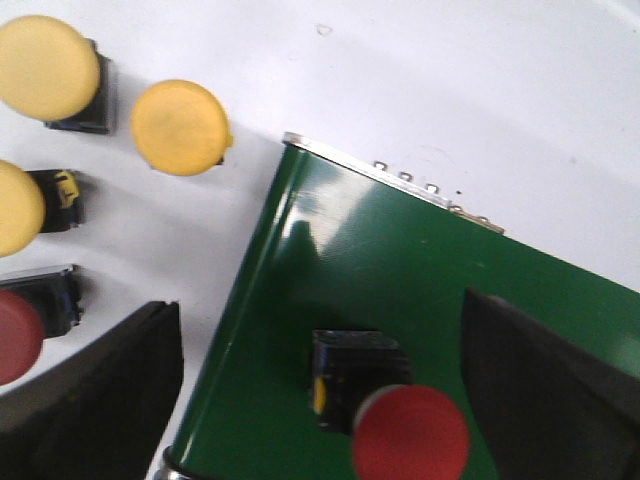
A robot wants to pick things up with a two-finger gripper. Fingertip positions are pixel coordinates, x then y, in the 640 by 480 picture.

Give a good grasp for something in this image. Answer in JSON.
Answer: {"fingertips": [[120, 160], [244, 107]]}

